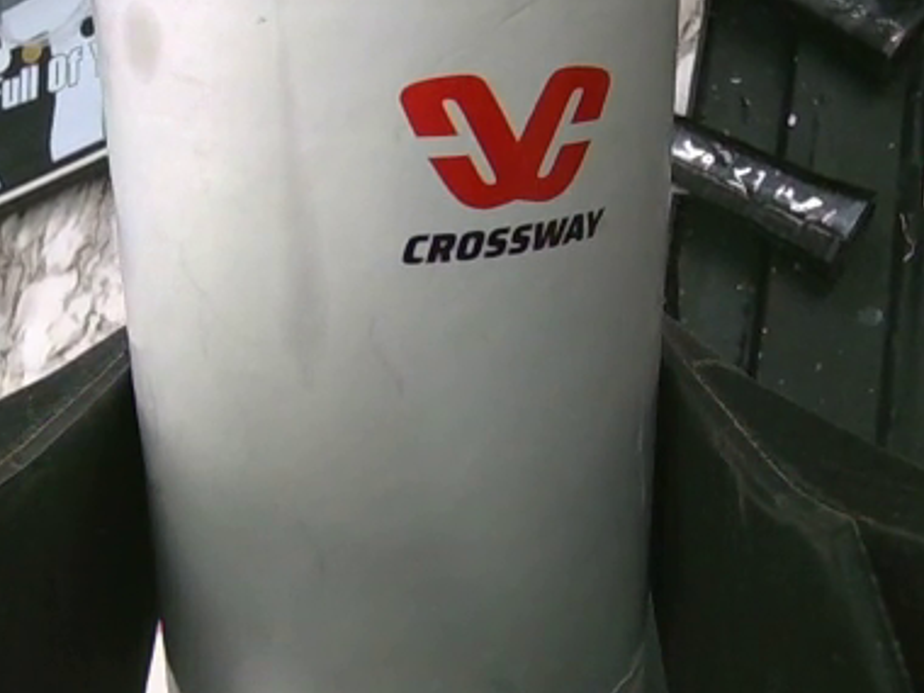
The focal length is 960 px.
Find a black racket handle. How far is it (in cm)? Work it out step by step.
Position in the image: (806, 212)
Edges: (747, 220), (777, 159)
Size in the image = sqrt((777 - 747)^2 + (220 - 159)^2) = 68 px
Physical size: about 2.3 cm
Distance = focal length * physical size / size in the image = 960 * 2.3 / 68 = 32.5 cm
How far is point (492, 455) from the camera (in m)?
0.090
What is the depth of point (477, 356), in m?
0.087
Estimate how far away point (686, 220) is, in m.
0.350
